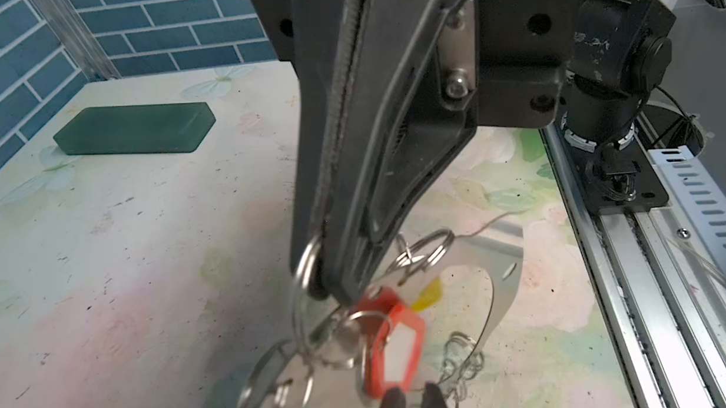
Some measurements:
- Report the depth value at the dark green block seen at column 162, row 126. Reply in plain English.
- From the lens, the dark green block seen at column 162, row 126 is about 50.3 centimetres away.
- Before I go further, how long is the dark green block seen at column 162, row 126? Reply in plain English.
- Physically, the dark green block seen at column 162, row 126 is about 20.6 centimetres in length.
